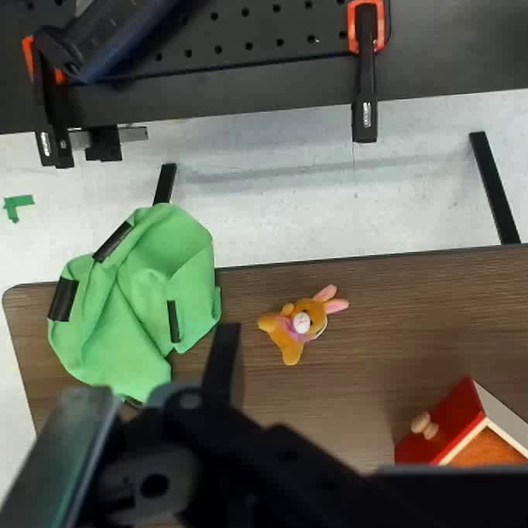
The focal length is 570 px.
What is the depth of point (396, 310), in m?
0.576
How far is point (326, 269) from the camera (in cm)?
57.1
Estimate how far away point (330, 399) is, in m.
0.615
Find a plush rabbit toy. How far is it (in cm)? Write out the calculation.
Position in the image: (294, 326)
Opposite edges: (274, 342), (337, 299)
Size in the image = sqrt((337 - 274)**2 + (342 - 299)**2) = 76 px
Real size ~ 7.7 cm
Distance from the camera = focal length * real size / size in the image = 570 * 7.7 / 76 = 57.8 cm
